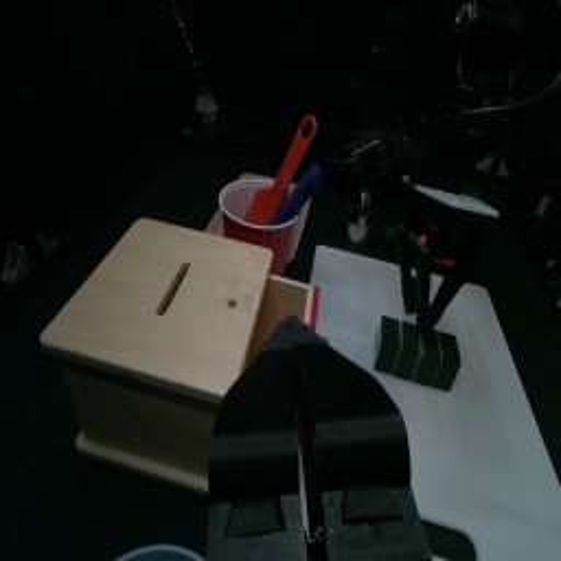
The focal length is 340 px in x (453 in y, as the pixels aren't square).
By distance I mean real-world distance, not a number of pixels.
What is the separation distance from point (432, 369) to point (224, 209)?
227mm

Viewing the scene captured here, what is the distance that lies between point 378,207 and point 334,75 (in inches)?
10.35

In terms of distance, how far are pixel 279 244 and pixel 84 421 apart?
0.641 feet

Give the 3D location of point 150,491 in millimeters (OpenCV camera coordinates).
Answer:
(-98, 117, 249)

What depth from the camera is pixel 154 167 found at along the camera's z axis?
1.882ft

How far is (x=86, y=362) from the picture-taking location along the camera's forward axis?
0.21m

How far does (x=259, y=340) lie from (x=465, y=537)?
19.6 centimetres

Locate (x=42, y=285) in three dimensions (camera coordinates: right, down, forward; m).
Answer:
(-0.268, 0.004, 0.374)

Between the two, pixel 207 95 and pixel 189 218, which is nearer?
pixel 189 218

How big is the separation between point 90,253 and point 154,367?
0.28 meters

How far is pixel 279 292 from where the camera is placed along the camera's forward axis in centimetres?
28.5

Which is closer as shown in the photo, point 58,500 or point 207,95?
point 58,500

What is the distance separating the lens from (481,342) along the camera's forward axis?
373 mm

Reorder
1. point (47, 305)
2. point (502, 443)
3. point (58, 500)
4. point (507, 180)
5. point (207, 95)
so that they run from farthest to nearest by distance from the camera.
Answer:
1. point (207, 95)
2. point (507, 180)
3. point (47, 305)
4. point (502, 443)
5. point (58, 500)

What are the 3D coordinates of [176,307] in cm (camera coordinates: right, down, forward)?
(-7.4, 1.4, 23.6)

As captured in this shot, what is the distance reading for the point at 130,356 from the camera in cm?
20.8

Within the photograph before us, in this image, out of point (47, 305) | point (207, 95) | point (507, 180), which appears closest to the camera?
point (47, 305)

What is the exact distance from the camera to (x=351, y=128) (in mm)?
717

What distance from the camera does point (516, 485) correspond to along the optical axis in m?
0.27

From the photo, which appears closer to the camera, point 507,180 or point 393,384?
point 393,384

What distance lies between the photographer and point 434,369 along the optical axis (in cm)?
31.3

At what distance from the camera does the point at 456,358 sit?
1.000ft
